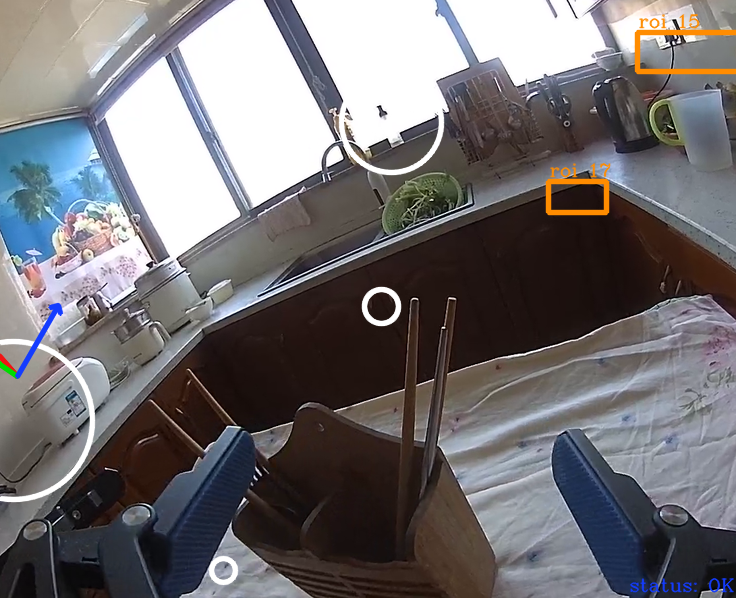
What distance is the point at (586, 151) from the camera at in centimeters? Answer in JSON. {"result_cm": 113.9}
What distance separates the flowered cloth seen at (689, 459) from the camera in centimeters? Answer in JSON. {"result_cm": 23.1}
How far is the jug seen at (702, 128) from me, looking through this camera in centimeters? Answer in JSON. {"result_cm": 54.4}
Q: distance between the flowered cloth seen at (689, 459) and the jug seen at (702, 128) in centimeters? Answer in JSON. {"result_cm": 69.4}
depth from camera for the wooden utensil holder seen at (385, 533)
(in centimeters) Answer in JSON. {"result_cm": 22.8}
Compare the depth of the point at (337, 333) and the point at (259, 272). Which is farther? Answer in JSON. {"result": "point at (259, 272)"}
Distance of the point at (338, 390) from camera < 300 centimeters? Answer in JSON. {"result": true}
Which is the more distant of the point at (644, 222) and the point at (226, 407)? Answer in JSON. {"result": "point at (226, 407)"}
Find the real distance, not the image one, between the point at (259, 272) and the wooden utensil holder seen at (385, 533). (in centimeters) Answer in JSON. {"result_cm": 180.5}
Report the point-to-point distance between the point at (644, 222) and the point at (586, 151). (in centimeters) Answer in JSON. {"result_cm": 60.3}
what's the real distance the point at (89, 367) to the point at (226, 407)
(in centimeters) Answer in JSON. {"result_cm": 54.3}
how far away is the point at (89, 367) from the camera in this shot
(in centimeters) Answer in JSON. {"result_cm": 115.6}
